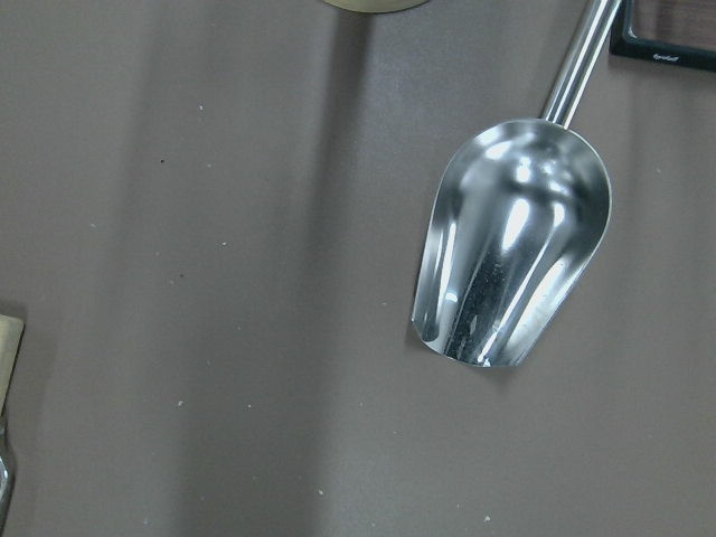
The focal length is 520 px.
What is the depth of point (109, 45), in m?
0.343
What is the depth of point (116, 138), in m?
0.337
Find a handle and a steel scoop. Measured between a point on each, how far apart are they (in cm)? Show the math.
Handle: pixel (602, 17), depth ≈ 28.7 cm
Steel scoop: pixel (523, 206), depth ≈ 29.9 cm
Offset across the image ≈ 11.2 cm
Depth offset = 29.9 - 28.7 = 1.2 cm
Straight-line distance = √(offset across the image² + depth offset²) = √(11.2² + 1.2²) = 11.3 cm
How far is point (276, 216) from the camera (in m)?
0.332
